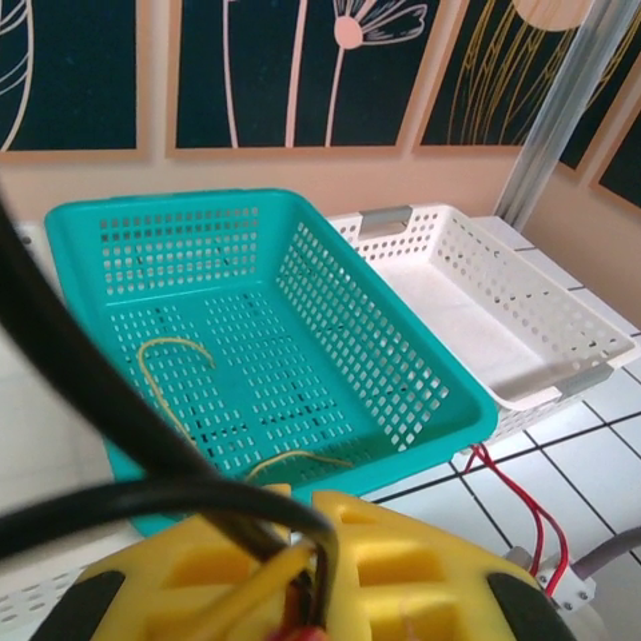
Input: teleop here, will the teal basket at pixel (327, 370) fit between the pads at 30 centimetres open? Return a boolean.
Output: true
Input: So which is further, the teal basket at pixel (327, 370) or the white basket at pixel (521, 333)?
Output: the white basket
